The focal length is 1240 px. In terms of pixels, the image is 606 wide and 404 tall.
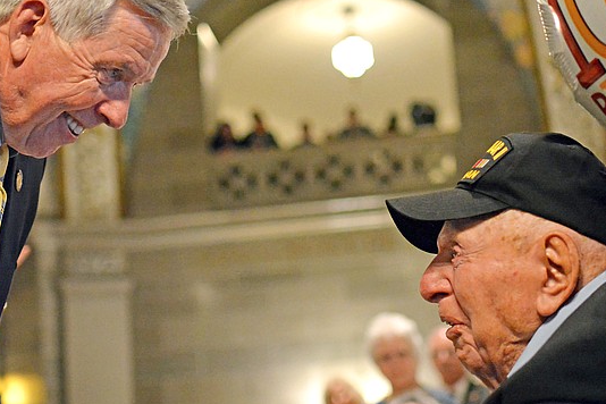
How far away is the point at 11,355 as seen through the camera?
13.8 meters

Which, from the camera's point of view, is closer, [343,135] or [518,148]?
[518,148]

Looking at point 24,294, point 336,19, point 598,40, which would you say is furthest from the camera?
point 336,19

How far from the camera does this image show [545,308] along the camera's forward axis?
2144 mm

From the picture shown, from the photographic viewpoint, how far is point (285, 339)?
14671mm

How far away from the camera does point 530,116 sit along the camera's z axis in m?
14.6

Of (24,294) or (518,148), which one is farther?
(24,294)

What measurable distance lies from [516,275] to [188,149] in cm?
1320

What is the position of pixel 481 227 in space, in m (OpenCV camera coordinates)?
(0.32, 0.05, 2.21)

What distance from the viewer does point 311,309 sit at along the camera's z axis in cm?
1470

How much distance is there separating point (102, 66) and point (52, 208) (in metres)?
12.3

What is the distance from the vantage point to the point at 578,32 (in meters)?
2.09

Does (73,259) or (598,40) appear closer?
(598,40)

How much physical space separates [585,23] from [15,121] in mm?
1088

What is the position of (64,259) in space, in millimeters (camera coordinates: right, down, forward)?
(-2746, 659, 14235)

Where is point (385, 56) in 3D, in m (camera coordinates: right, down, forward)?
(1.30, -2.30, 19.58)

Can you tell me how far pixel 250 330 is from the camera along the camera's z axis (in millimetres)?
14702

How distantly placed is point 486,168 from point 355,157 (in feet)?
43.2

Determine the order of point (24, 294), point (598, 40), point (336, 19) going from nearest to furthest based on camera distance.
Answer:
point (598, 40) → point (24, 294) → point (336, 19)

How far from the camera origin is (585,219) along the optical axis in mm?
2157

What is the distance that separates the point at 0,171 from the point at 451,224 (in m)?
0.91

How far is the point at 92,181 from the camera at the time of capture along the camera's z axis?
575 inches

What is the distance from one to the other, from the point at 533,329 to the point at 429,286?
215 millimetres
